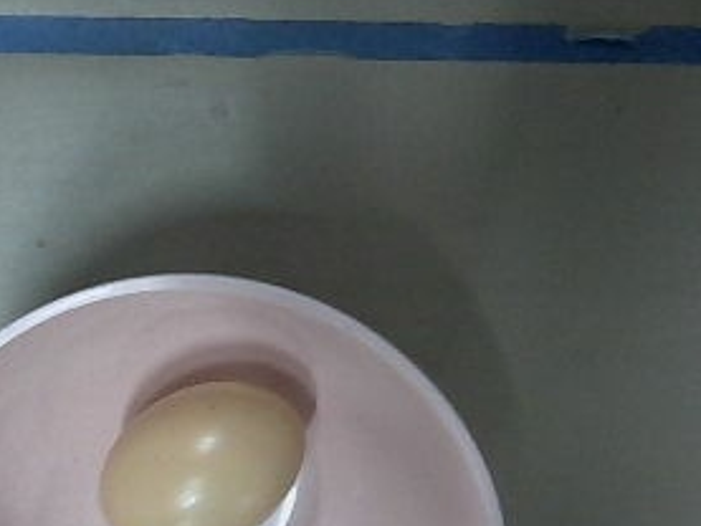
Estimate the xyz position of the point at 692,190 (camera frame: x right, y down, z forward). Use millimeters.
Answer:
(95, -20, 334)

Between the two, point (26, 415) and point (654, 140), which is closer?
point (26, 415)

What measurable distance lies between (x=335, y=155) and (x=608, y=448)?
118 mm

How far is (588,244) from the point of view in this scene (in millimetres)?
335

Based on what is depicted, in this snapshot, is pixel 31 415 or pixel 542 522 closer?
pixel 31 415

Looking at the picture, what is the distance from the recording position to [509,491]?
349 millimetres

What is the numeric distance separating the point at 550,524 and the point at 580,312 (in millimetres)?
66

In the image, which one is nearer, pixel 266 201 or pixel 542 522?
pixel 266 201

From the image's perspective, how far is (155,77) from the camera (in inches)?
12.59

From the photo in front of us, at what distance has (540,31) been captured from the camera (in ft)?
1.06

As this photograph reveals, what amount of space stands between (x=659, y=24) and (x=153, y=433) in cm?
17.4

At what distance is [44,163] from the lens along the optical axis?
0.32 m

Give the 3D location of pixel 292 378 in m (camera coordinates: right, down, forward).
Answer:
(-0.016, 0.032, 0.325)

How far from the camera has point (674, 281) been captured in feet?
1.11

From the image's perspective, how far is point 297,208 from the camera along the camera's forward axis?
329 millimetres

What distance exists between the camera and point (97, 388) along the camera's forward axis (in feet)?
1.05

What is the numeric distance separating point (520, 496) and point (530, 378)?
0.04 m

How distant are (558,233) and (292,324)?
0.09 m

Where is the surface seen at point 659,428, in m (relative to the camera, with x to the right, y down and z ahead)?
(0.090, 0.049, 0.347)

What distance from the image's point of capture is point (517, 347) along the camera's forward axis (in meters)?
0.34

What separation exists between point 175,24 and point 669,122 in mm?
137

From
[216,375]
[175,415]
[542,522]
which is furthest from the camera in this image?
[542,522]

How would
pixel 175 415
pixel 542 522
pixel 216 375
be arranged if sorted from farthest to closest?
pixel 542 522, pixel 216 375, pixel 175 415
